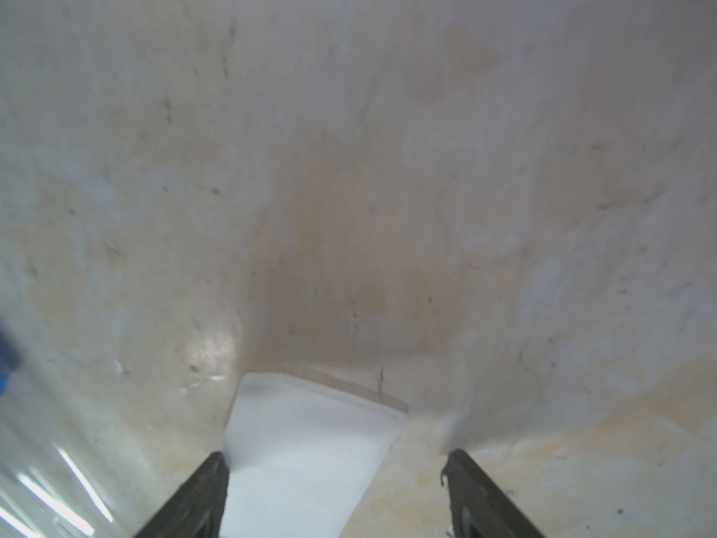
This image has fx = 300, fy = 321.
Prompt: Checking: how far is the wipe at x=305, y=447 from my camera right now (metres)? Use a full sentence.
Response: The wipe at x=305, y=447 appears at a camera distance of 0.094 m.

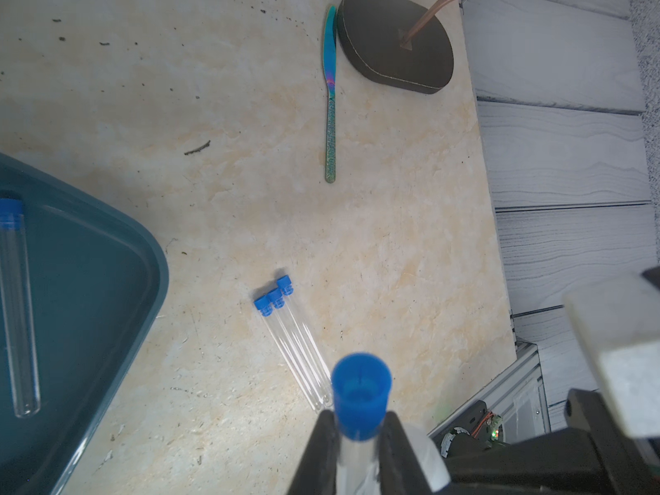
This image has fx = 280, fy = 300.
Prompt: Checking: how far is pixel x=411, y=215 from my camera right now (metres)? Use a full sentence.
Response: Pixel x=411, y=215 appears at a camera distance of 0.442 m.

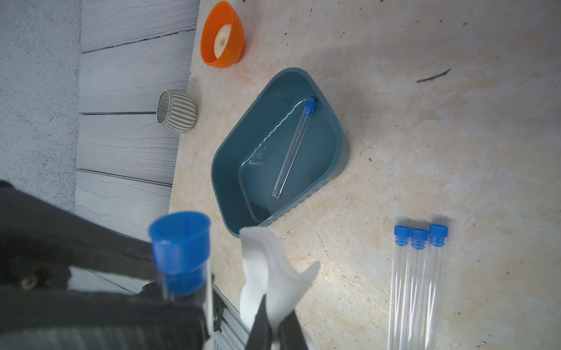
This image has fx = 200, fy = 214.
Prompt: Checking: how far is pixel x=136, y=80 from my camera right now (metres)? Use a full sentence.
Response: Pixel x=136, y=80 appears at a camera distance of 0.511 m.

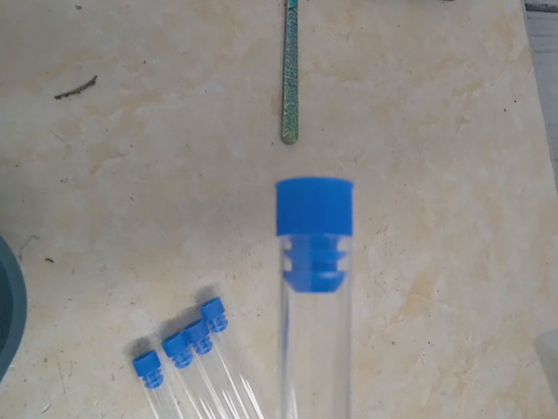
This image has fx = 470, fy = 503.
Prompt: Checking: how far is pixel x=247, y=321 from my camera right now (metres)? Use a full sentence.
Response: Pixel x=247, y=321 appears at a camera distance of 0.341 m.

